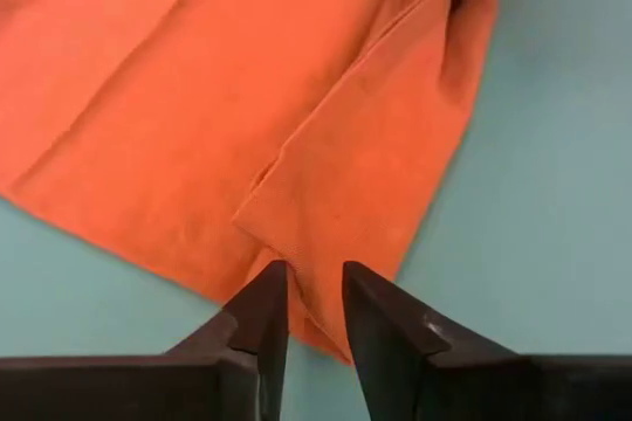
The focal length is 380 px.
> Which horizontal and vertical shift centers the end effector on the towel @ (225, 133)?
left: 38 mm / up: 28 mm
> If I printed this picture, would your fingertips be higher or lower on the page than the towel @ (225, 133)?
lower
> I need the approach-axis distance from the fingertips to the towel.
97 mm
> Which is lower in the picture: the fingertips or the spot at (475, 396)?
the spot at (475, 396)
